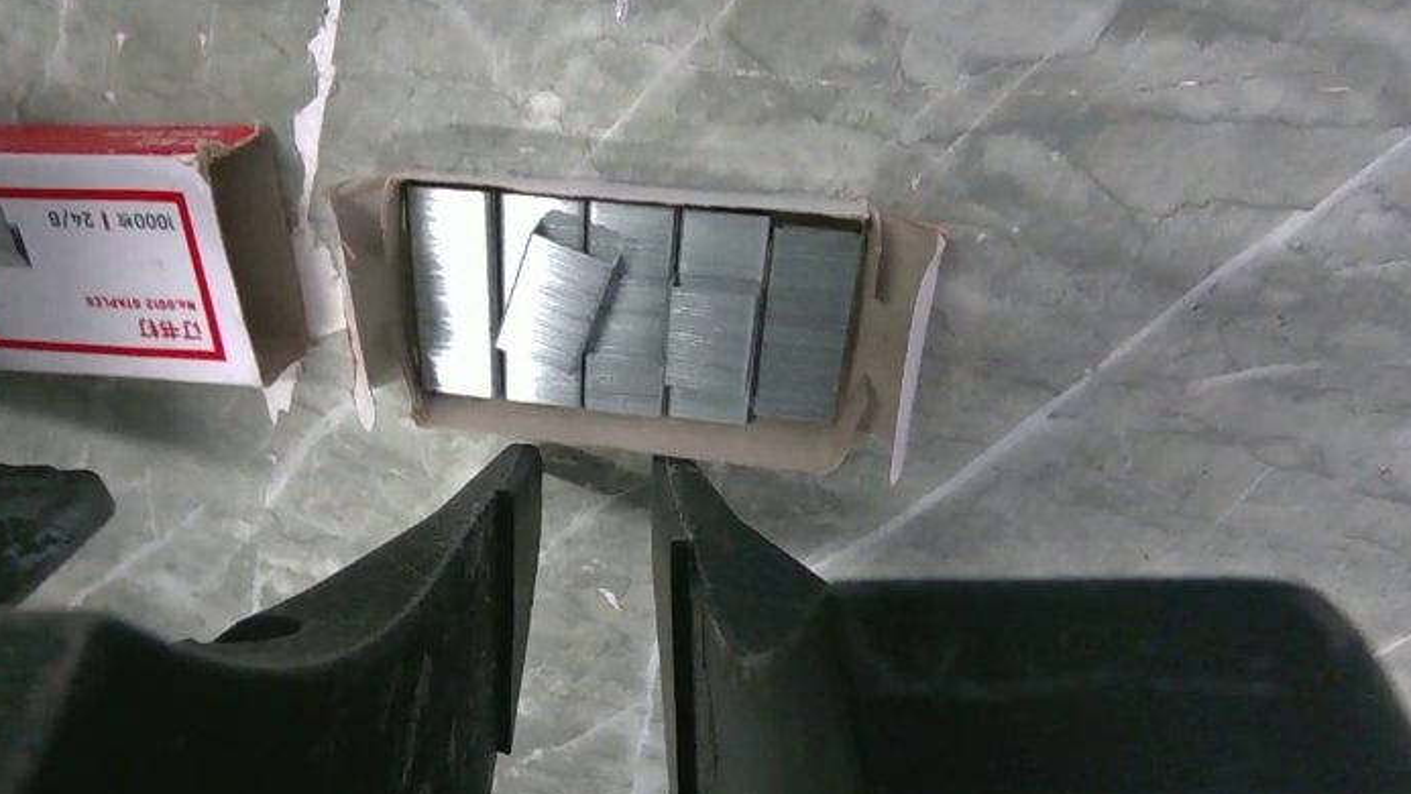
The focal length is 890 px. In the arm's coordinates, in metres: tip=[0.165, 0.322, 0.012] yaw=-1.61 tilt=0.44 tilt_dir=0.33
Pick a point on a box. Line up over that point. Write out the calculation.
Box: at (58, 249)
Spot straight below the gripper: (601, 455)
Error right in the picture ≈ -0.079 m
Error up in the picture ≈ 0.040 m
Picture right, in the arm's axes = (cos(yaw), sin(yaw)) = (cos(-1.61), sin(-1.61)) = (-0.039, -0.999)
Picture up, in the arm's axes = (-sin(yaw), cos(yaw)) = (0.999, -0.039)
Move = error right * picture right + error up * picture up = -0.079 * (-0.039, -0.999) + 0.040 * (0.999, -0.039) = (0.043, 0.077) m
Goal = tip + move = (0.165, 0.322) + (0.043, 0.077) = (0.208, 0.399) m
Length of the move = sqrt(0.043^2 + 0.077^2) = 0.088 m
Already lined up (within 0.02 m)? 0.088 >= 0.02, so no
